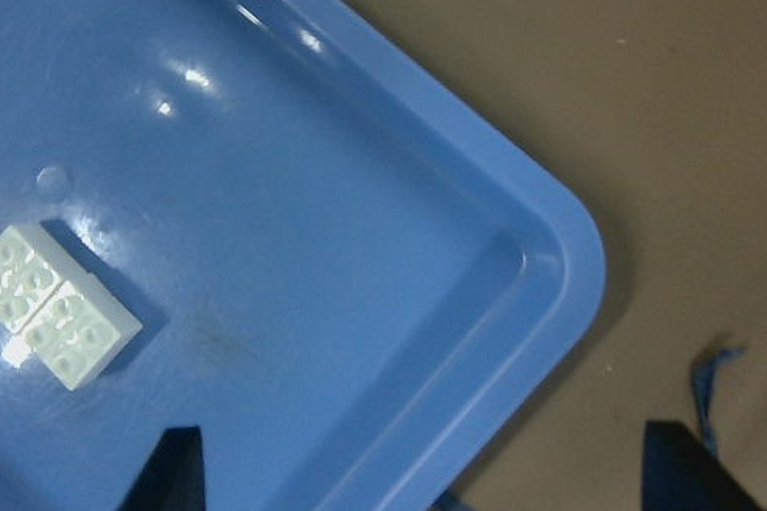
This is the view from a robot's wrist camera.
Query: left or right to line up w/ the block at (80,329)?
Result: Left, judging by the image.
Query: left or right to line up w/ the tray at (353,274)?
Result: Left, judging by the image.
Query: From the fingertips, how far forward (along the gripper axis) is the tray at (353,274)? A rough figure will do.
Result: The tray at (353,274): 16 cm.
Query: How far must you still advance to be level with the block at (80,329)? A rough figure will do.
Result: 15 cm ahead.
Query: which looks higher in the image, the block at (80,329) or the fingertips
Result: The block at (80,329) is higher in the image.
